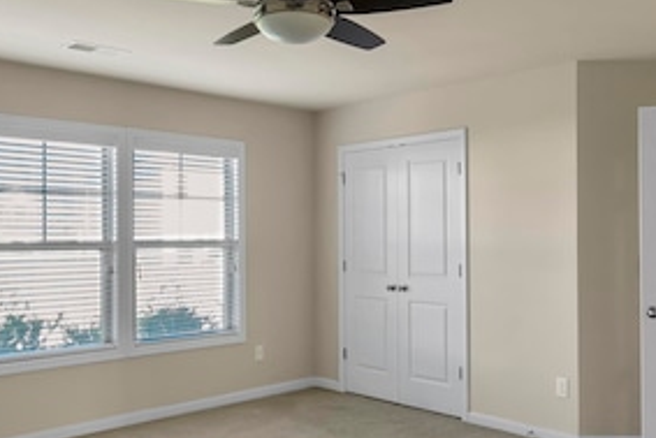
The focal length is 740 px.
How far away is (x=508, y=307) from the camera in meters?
5.18

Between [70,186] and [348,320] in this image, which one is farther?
[348,320]

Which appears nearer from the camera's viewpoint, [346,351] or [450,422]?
[450,422]

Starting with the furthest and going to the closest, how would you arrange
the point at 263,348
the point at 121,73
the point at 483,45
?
the point at 263,348 → the point at 121,73 → the point at 483,45

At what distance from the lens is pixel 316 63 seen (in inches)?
191

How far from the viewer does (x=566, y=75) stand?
4812 millimetres

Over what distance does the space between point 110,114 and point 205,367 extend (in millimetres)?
2081

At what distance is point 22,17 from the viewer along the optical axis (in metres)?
3.91

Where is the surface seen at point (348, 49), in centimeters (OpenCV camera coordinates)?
(13, -102, 446)

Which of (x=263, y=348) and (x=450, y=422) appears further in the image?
(x=263, y=348)

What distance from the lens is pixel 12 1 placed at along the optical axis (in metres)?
3.64

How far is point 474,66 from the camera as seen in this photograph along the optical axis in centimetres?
496

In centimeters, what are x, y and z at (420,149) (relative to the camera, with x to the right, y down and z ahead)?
(74, -55, 583)

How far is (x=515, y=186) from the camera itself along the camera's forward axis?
5.15 metres

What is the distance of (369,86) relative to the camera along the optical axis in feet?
18.5

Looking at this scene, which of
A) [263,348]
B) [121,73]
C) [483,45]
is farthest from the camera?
[263,348]

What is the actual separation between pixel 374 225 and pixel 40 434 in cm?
295

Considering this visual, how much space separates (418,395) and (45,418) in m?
2.73

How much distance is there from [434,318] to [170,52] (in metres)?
2.77

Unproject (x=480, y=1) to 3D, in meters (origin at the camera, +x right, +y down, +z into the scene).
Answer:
(0.75, -1.06, 3.58)

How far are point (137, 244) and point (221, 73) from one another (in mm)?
1439

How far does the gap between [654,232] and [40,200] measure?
3902 millimetres

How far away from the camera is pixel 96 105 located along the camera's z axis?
5.33 m
